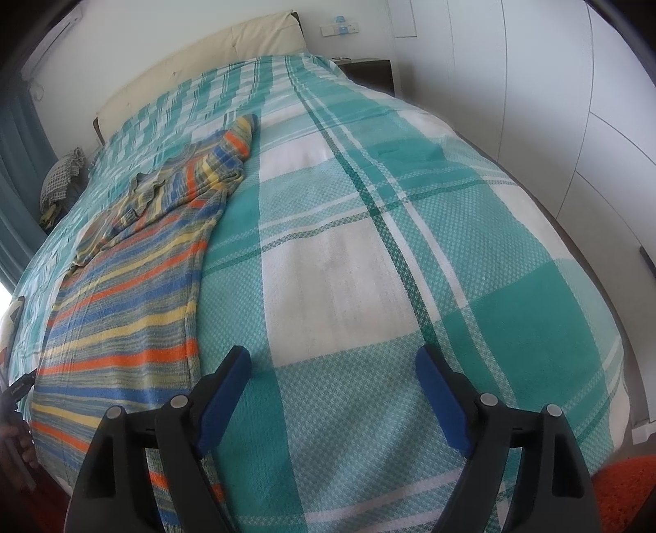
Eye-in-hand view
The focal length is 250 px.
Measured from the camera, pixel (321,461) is 8.7 centimetres away.
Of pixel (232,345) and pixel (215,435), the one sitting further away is pixel (232,345).
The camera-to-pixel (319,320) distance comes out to 12.5 centimetres.
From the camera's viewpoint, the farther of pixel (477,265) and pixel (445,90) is pixel (445,90).
